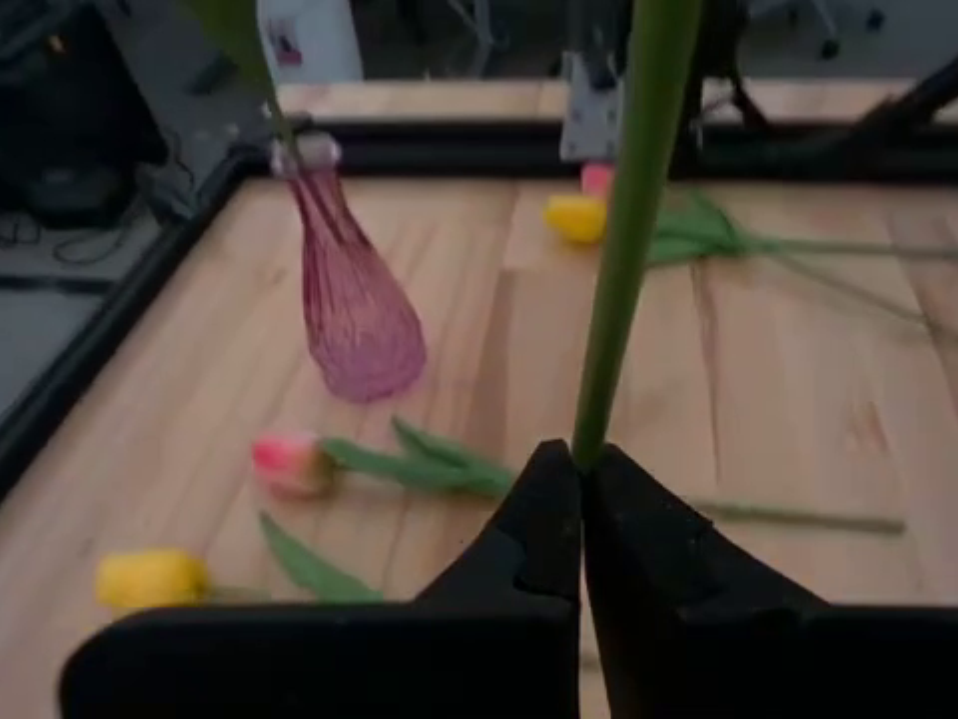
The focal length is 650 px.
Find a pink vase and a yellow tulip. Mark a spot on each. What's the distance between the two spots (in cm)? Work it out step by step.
Pink vase: at (364, 332), depth ~ 36.6 cm
Yellow tulip: at (156, 578), depth ~ 28.9 cm
Offset in the image plane ~ 13.6 cm
Depth offset = 36.6 - 28.9 = 7.7 cm
Total distance = sqrt(offset in the image plane**2 + depth offset**2) = sqrt(13.6**2 + 7.7**2) = 15.6 cm
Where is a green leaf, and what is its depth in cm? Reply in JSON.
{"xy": [316, 576], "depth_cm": 30.8}
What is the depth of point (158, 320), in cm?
45.2
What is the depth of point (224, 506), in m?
0.34
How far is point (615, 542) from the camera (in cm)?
7.9
